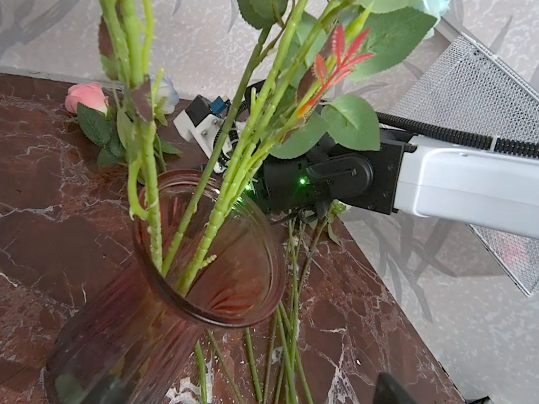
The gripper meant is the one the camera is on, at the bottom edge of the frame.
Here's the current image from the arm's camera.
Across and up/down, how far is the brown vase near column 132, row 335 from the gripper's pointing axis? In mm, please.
73 mm left, 89 mm down
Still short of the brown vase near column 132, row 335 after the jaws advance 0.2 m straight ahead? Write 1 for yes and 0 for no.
0
